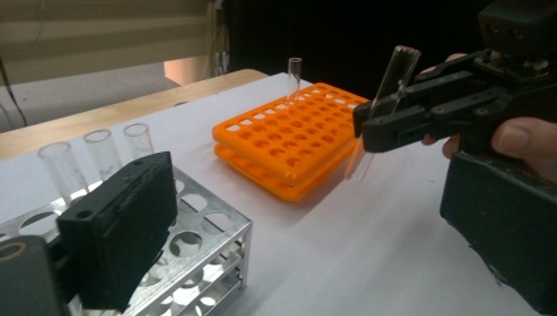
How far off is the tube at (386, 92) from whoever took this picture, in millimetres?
177 millimetres
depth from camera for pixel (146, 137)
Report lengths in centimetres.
19.0 centimetres
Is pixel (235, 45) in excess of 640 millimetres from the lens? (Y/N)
Y
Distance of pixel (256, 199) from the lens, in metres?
0.306 metres
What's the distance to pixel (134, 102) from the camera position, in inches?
19.4 inches
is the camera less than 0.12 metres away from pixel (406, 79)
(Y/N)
N
